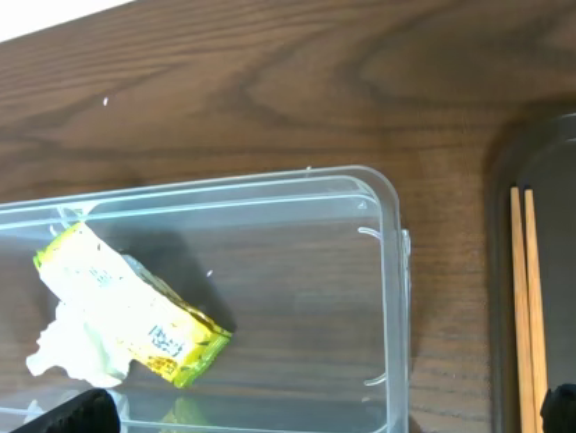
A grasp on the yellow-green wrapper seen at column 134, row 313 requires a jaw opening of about 2.0 inches.
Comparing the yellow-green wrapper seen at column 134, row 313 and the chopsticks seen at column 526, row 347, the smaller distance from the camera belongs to the chopsticks.
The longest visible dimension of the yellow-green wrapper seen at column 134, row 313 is 5.2 inches.
